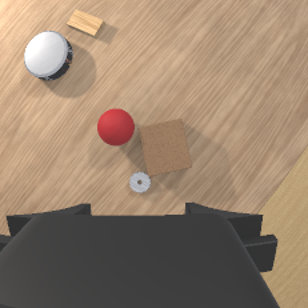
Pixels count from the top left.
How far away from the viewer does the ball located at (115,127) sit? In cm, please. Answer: 37.0 cm
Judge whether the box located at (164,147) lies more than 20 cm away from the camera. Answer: Yes
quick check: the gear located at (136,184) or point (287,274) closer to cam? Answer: The gear located at (136,184)
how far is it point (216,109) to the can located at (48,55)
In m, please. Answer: 0.291 m
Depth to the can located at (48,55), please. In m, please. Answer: 0.394 m
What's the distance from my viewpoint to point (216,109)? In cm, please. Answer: 41.6 cm
